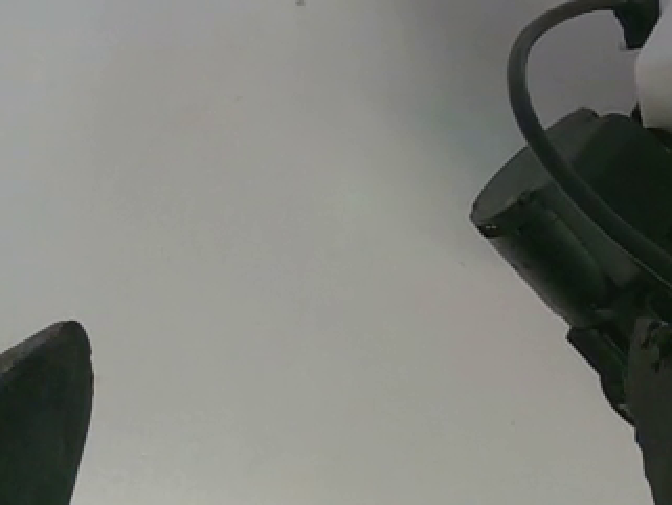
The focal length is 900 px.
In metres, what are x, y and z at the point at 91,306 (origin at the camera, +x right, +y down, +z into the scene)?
(-0.092, 0.020, 0.342)

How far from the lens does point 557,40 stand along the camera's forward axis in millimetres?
423

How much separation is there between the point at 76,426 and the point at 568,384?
33.1cm

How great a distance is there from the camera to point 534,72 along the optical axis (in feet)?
1.37

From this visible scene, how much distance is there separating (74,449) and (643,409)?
89 mm

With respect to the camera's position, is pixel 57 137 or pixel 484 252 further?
pixel 484 252

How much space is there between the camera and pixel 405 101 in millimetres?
391

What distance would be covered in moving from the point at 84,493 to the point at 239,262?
0.10 m

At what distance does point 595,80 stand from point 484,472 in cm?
19.5

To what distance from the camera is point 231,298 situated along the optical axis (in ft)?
1.20

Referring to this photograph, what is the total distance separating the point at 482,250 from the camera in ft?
1.35

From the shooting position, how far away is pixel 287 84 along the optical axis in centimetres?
36.9

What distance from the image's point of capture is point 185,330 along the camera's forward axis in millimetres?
357

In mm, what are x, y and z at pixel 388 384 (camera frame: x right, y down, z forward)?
(23, 57, 395)

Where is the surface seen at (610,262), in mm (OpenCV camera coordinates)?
(87, 3, 281)

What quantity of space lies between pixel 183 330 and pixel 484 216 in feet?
0.43

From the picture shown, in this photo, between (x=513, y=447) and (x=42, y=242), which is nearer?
(x=42, y=242)

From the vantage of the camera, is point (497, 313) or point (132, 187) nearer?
point (132, 187)

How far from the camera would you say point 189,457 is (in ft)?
1.18

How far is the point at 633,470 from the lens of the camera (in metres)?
0.45

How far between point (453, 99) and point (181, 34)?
125 mm
